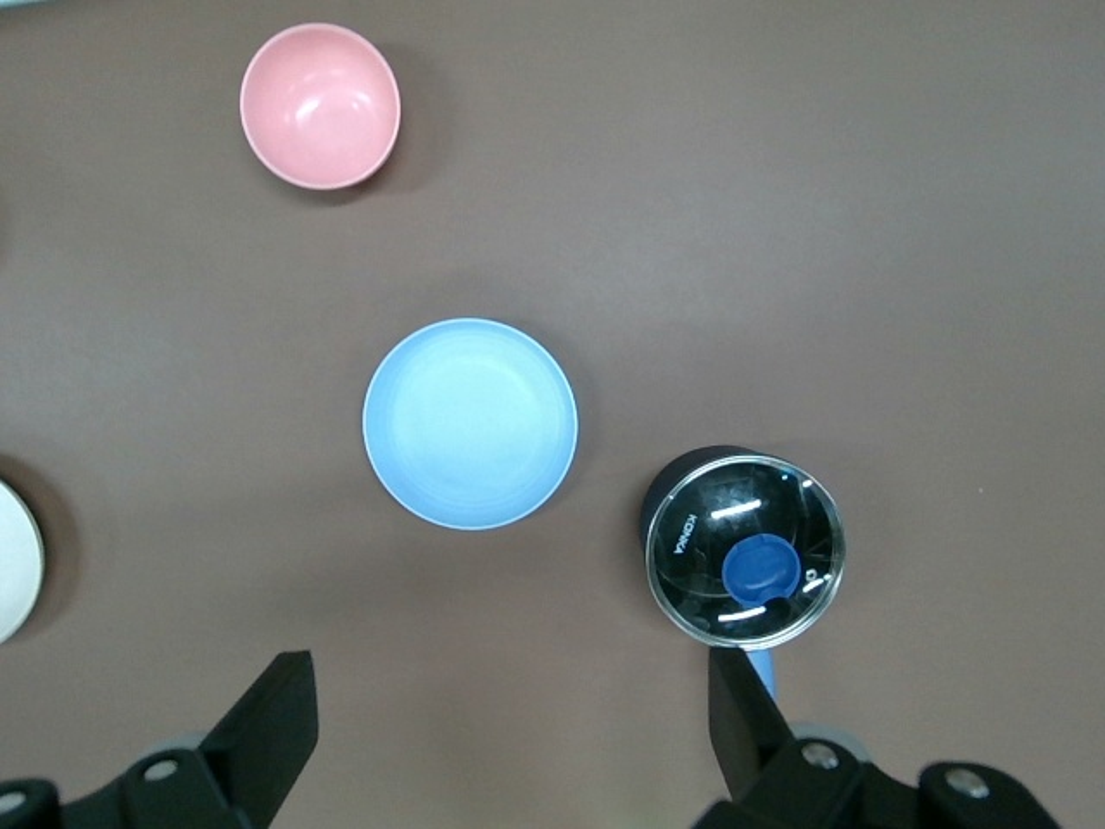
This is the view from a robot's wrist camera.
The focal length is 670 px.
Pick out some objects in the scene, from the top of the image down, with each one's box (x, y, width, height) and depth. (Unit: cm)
1. pink bowl: [240, 22, 161, 168], 60.7 cm
2. light blue plate: [363, 318, 215, 212], 64.1 cm
3. black pot with lid: [641, 446, 203, 203], 53.2 cm
4. white plate: [0, 482, 45, 160], 62.8 cm

